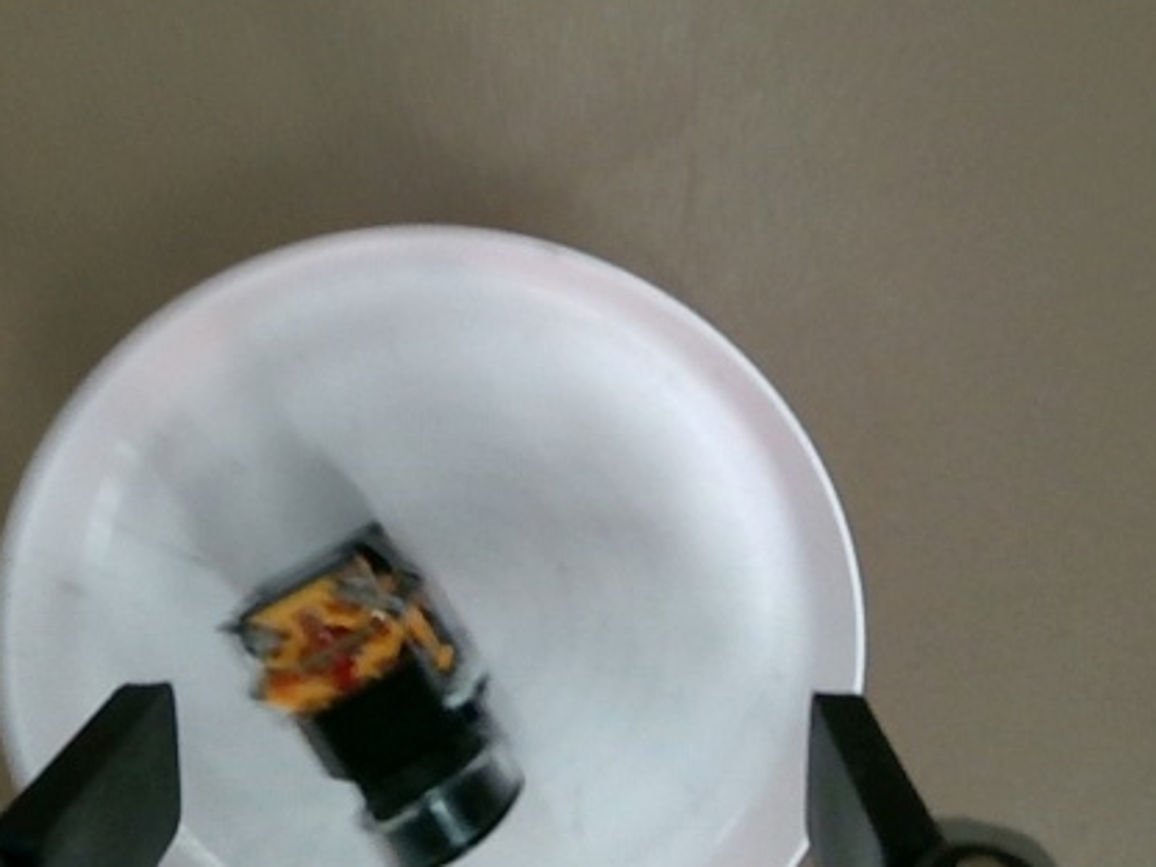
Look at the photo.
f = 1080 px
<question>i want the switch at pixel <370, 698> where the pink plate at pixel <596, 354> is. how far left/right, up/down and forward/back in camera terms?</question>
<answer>0.046 meters to the right, 0.069 meters up, 0.013 meters forward.</answer>
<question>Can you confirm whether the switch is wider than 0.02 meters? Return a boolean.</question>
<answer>True</answer>
